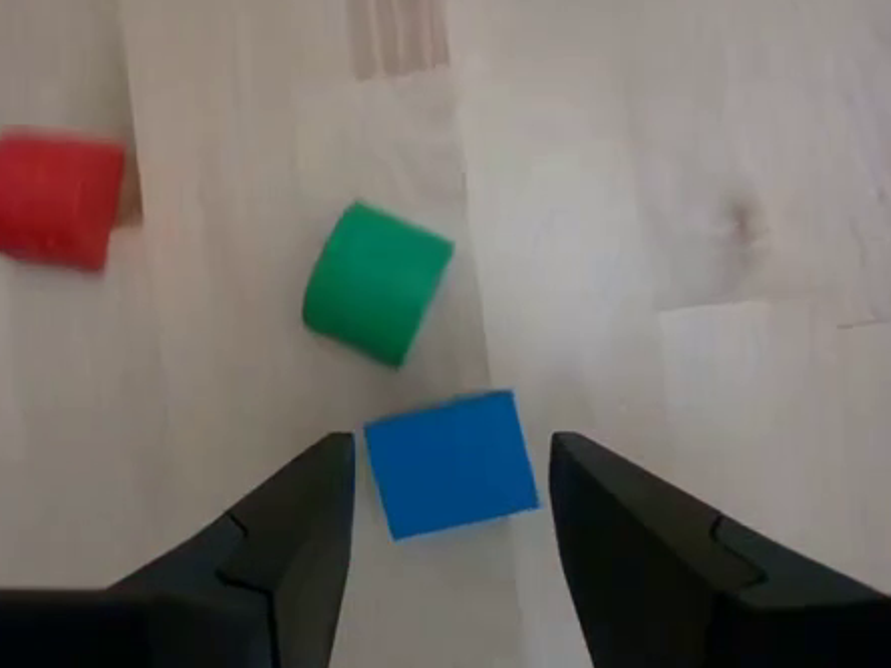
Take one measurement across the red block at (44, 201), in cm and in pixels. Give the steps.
Physical span ≈ 3.5 cm
Opposite edges: (35, 262), (56, 135)
Apparent span = sqrt((56 - 35)^2 + (262 - 135)^2) = 129 px
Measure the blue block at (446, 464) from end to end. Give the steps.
Physical span ≈ 3.7 cm
Opposite edges: (378, 481), (525, 446)
Apparent span = sqrt((525 - 378)^2 + (481 - 446)^2) = 151 px
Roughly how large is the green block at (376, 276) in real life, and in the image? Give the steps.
Physical span ≈ 3.5 cm
Opposite edges: (346, 341), (402, 221)
Apparent span = sqrt((402 - 346)^2 + (341 - 221)^2) = 132 px
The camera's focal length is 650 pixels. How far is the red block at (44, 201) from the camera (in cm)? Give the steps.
Depth = focal length * physical span / apparent span = 650 * 3.5 / 129 = 17.6 cm
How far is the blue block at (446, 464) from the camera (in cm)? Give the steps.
Depth = focal length * physical span / apparent span = 650 * 3.7 / 151 = 15.9 cm
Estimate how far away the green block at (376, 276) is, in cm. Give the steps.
Depth = focal length * physical span / apparent span = 650 * 3.5 / 132 = 17.2 cm
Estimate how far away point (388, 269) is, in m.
0.163
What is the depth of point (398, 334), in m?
0.166
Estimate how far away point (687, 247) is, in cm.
17.4
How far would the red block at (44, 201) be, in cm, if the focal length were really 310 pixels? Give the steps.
Depth = focal length * physical span / apparent span = 310 * 3.5 / 129 = 8.4 cm
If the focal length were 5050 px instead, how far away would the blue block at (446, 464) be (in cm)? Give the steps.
Depth = focal length * physical span / apparent span = 5050 * 3.7 / 151 = 123.7 cm
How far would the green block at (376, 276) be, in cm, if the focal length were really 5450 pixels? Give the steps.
Depth = focal length * physical span / apparent span = 5450 * 3.5 / 132 = 144.5 cm
